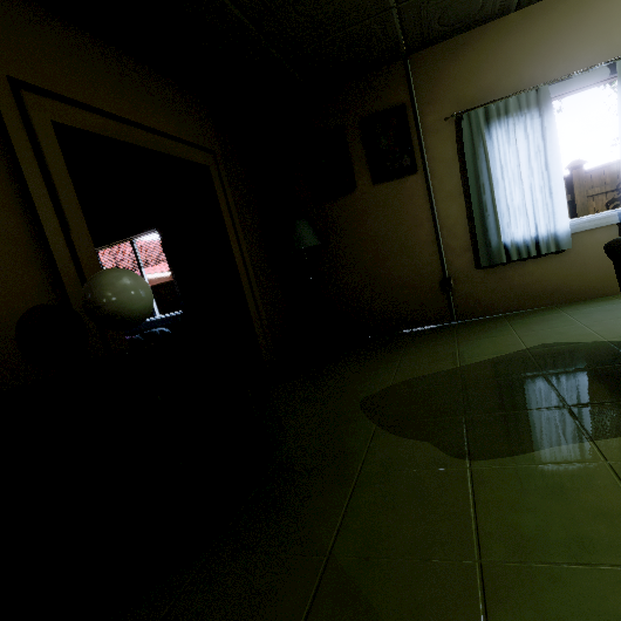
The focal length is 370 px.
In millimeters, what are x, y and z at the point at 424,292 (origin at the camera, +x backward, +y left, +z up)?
(-4275, -1333, 195)

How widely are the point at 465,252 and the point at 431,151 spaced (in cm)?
112

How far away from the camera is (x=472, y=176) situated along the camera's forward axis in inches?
152

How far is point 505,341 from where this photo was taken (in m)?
3.08

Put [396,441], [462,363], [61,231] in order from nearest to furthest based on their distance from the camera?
[396,441], [61,231], [462,363]

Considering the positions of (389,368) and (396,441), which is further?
(389,368)

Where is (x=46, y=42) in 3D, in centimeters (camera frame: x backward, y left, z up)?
(-231, 149, 151)

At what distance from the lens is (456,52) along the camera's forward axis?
377 centimetres

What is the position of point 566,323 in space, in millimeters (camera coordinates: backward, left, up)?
(-3133, -2226, -125)

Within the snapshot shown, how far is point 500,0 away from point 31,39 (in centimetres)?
357

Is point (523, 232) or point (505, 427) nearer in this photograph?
point (505, 427)

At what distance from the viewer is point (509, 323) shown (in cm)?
358

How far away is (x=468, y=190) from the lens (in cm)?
394

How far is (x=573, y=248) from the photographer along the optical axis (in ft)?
12.1

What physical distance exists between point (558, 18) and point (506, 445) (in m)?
3.97

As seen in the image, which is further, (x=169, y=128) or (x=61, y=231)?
(x=169, y=128)

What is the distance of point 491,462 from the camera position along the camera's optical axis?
154cm

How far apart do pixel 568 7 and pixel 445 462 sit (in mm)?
4192

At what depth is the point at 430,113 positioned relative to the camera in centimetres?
394

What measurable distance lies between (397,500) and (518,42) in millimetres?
4222

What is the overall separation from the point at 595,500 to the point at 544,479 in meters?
0.18

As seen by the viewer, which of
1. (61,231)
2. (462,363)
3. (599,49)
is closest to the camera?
(61,231)

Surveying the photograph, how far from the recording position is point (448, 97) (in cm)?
386
